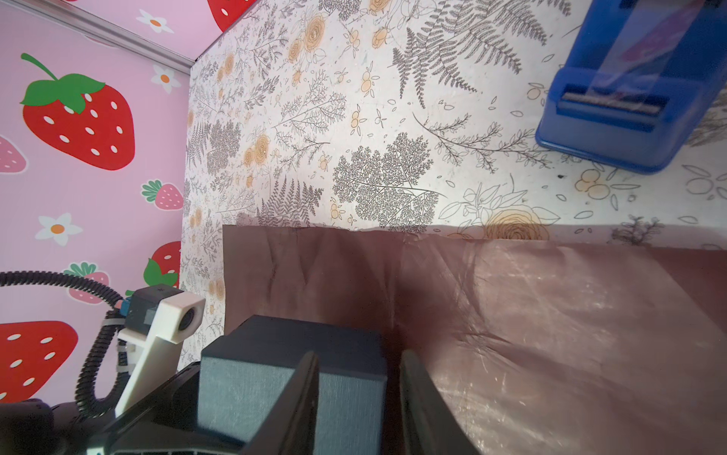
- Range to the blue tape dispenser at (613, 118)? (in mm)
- 106 millimetres
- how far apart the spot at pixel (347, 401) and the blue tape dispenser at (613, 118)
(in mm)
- 201 millimetres
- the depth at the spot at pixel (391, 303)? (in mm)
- 240 millimetres
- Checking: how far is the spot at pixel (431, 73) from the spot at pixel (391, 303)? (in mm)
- 196 millimetres
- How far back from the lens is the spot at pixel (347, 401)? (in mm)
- 170 millimetres
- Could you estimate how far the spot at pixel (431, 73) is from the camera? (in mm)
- 223 millimetres
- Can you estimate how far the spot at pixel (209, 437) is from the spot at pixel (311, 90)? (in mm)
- 338 millimetres
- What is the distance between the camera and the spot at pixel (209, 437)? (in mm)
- 177 millimetres
